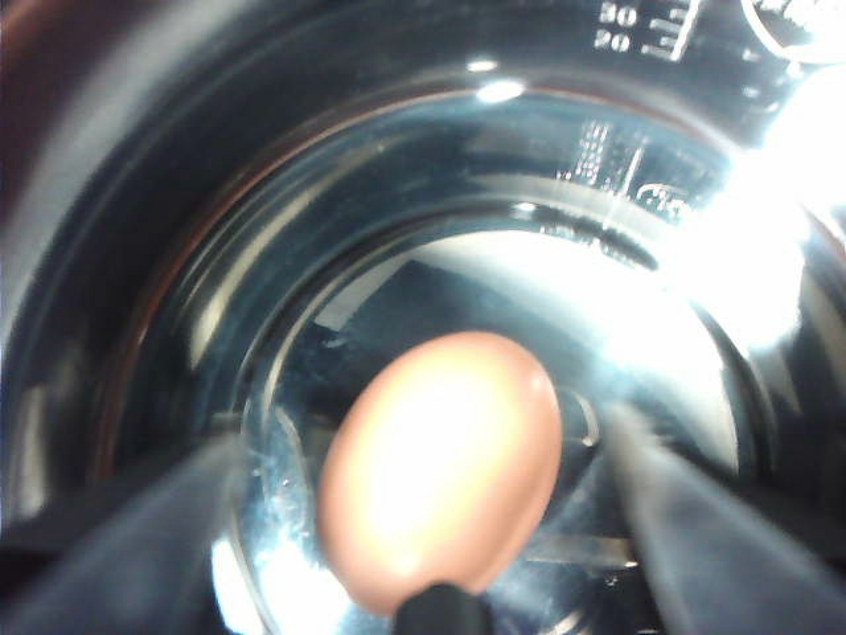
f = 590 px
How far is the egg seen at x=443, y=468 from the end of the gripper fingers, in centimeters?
3.4 centimeters.
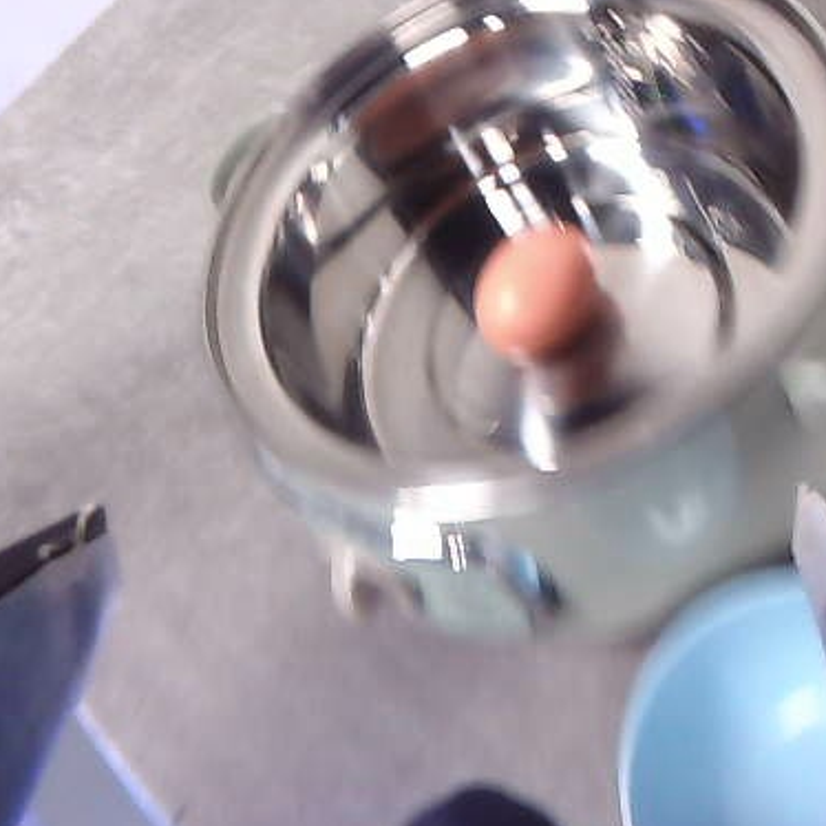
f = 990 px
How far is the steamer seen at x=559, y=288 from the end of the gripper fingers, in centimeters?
25.4 centimeters.
